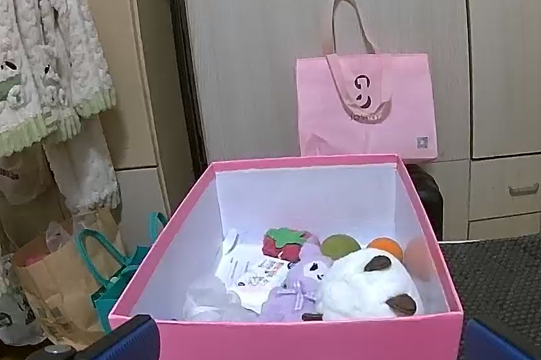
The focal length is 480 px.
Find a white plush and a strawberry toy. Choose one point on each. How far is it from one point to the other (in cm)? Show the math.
White plush: at (367, 289), depth ≈ 30.3 cm
Strawberry toy: at (287, 242), depth ≈ 47.8 cm
Gap across the image ≈ 6.1 cm
Depth gap = 47.8 − 30.3 = 17.5 cm
Total distance = √(gap across the image² + depth gap²) = √(6.1² + 17.5²) = 18.5 cm
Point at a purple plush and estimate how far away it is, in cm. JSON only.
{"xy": [298, 282], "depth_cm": 41.1}
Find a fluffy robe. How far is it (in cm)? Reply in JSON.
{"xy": [1, 68], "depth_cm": 80.8}
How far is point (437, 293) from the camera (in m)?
0.30
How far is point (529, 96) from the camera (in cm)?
118.2
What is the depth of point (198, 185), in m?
0.46
